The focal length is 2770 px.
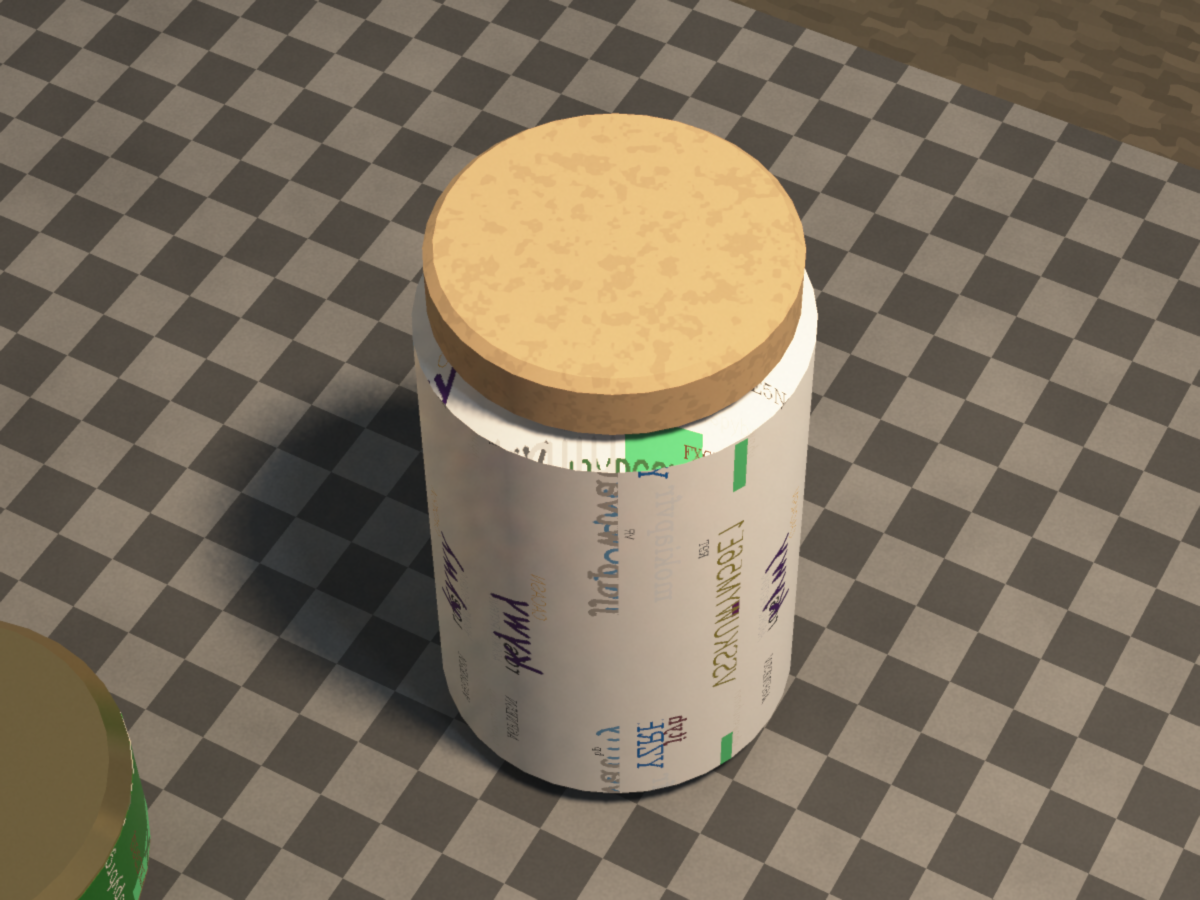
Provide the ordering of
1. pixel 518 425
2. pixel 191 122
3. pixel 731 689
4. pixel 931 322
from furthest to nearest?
pixel 191 122 → pixel 931 322 → pixel 731 689 → pixel 518 425

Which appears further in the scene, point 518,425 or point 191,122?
point 191,122

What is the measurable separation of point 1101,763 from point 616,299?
168 mm

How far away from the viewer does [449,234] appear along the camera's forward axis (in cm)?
50.2

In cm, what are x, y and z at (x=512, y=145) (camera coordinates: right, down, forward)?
(-1.6, -5.7, 51.7)

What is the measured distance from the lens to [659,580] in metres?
0.520

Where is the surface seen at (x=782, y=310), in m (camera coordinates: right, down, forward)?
(0.032, -0.025, 0.492)

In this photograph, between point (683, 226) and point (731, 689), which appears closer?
point (683, 226)

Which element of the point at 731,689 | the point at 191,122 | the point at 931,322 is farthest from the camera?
the point at 191,122

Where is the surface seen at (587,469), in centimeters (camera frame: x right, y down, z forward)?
(-0.2, 0.3, 49.3)

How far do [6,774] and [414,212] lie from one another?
0.664 ft

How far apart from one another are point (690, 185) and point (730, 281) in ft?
0.082

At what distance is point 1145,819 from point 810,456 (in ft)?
0.386

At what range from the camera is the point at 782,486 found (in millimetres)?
524

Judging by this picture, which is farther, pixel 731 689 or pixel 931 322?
pixel 931 322

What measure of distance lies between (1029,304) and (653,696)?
0.173 meters

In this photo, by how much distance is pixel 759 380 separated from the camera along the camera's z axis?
49.6 cm

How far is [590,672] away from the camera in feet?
1.779

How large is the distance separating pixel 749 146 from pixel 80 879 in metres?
0.271

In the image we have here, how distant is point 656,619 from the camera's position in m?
0.529

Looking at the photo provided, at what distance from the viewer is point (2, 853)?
0.535m

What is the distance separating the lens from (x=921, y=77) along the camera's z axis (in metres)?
0.719

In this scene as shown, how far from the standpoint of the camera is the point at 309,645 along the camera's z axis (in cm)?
60.7
